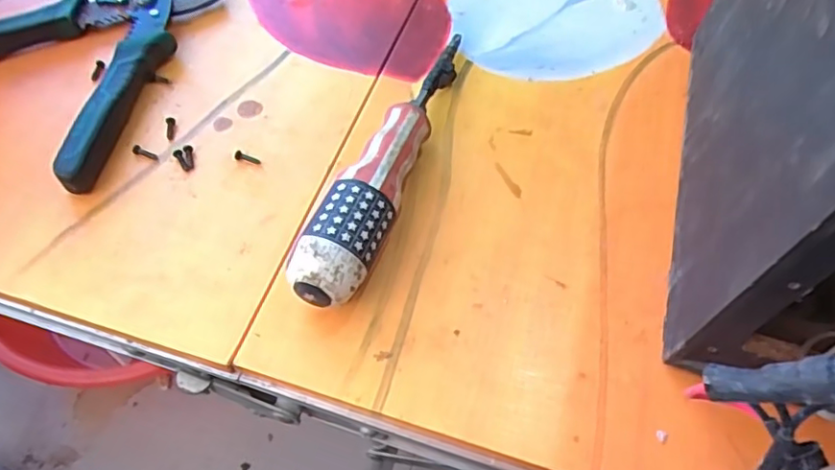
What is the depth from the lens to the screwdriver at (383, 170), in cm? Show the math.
Edges: (457, 33), (320, 307)
Actual size across the line of sight ≈ 15.0 cm
Size in the image = √((457 − 320)² + (307 − 33)²) = 306 px
Focal length ≈ 590 px
Distance from the camera = focal length × actual size / size in the image = 590 × 15.0 / 306 = 28.9 cm
